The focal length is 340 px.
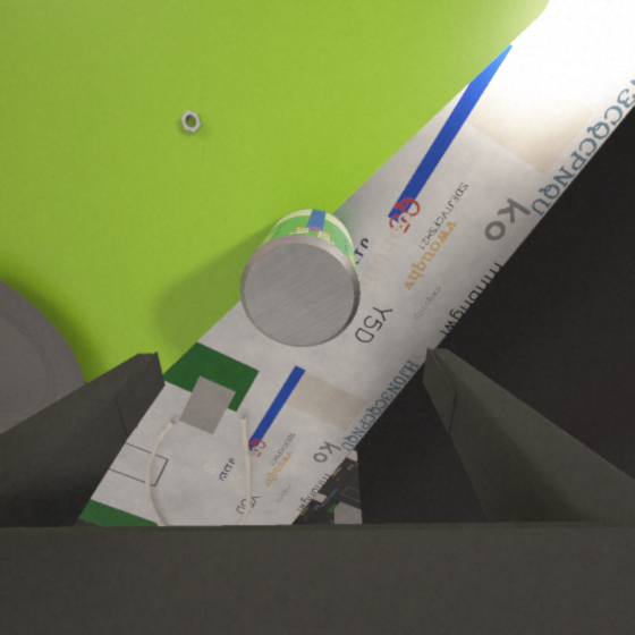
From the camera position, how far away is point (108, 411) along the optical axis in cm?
9.2

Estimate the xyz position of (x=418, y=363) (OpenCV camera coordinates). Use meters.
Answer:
(0.104, 0.047, 0.352)

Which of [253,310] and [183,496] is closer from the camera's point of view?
[253,310]

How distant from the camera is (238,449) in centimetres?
41.6

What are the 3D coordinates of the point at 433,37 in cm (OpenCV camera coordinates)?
(8.0, -19.3, 23.7)

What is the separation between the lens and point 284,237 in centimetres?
19.4

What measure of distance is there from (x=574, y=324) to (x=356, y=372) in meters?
0.35

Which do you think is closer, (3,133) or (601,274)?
(3,133)

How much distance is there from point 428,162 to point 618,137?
0.54 meters

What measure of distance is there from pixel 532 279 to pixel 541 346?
0.14 metres

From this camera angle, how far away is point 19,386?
0.38m

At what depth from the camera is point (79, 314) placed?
13.57 inches

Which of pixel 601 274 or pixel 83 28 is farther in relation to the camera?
pixel 601 274

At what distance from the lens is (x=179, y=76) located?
0.25 m

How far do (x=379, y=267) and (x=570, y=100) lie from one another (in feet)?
0.59

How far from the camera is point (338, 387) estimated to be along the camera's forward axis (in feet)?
1.21

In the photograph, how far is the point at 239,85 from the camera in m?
0.25
